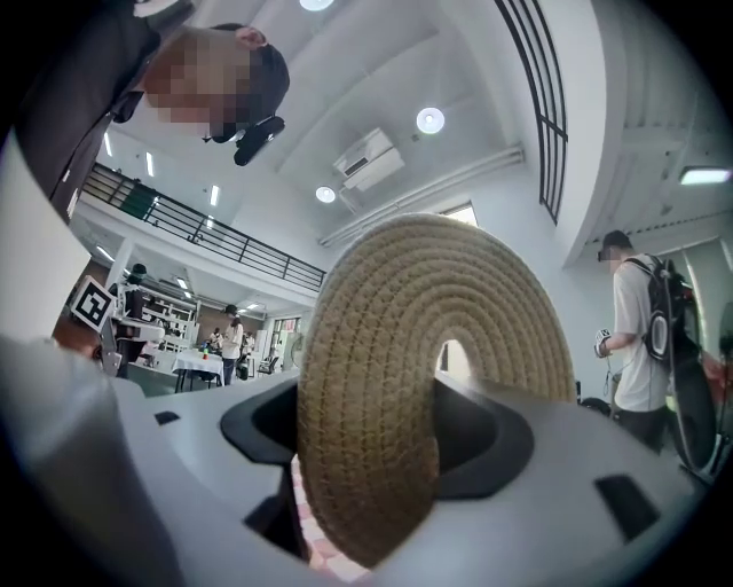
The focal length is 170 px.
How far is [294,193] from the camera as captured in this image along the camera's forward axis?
516.7cm

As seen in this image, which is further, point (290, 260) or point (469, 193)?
point (290, 260)

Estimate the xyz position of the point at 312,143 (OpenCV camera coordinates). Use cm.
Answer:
(-153.8, -385.5, 360.3)

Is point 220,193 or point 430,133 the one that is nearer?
point 430,133

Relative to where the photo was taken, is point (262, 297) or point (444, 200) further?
point (262, 297)

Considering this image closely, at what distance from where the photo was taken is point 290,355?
504.4cm

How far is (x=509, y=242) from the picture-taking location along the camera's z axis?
2410 mm

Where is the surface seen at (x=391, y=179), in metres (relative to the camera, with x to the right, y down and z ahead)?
(0.567, -3.086, 4.295)

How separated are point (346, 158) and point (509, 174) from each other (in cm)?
352.4

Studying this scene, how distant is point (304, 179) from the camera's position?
181.45 inches

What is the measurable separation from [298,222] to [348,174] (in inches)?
112.14

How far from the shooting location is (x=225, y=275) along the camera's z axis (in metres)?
3.18

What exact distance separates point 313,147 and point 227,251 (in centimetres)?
354.9

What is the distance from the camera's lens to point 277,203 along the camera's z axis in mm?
4779

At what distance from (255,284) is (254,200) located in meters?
2.74

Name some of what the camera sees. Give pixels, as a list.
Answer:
- lid [389, 390]

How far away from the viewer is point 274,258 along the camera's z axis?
15.008ft

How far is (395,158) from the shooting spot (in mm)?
3237
